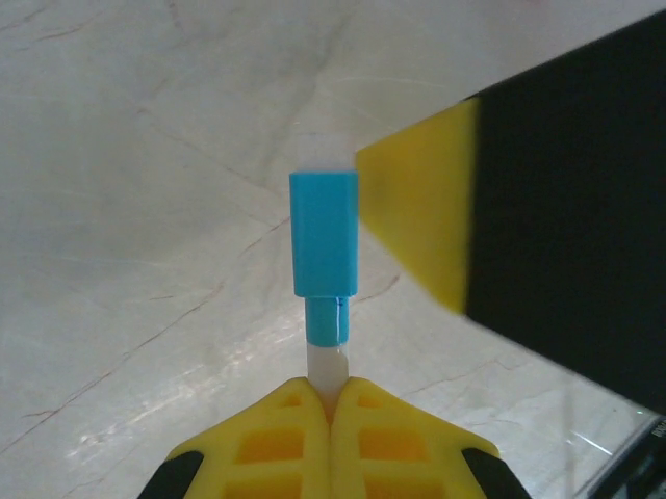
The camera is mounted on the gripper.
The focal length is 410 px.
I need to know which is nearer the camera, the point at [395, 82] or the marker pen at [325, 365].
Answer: the marker pen at [325, 365]
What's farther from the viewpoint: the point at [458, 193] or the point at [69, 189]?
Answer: the point at [69, 189]
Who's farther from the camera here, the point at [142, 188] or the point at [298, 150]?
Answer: the point at [298, 150]
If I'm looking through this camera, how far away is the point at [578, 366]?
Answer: 61 mm
